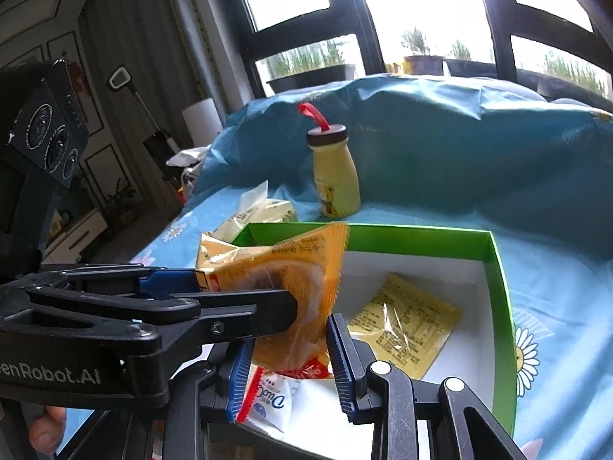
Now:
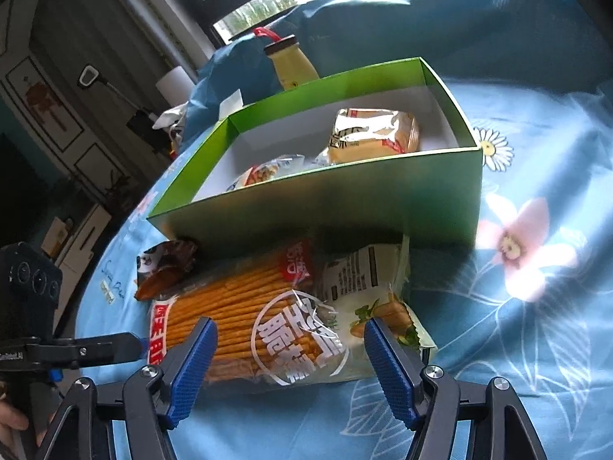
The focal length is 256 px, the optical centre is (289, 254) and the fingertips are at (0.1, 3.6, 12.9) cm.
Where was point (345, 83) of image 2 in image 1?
[397, 237]
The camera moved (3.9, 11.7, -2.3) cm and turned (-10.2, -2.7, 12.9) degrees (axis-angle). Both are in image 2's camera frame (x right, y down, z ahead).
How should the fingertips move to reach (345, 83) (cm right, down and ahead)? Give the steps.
Same point in image 1: (397, 237)
Lens distortion: too large to triangulate
Depth ≈ 24.0 cm
Right of the camera ≈ 6.4 cm
Down from the camera ≈ -19.6 cm
Offset = (right, down, depth) − fingertips = (6.4, -19.6, 24.0) − (0.1, 3.6, 12.9) = (6.3, -23.2, 11.1) cm
Between the fingers? no
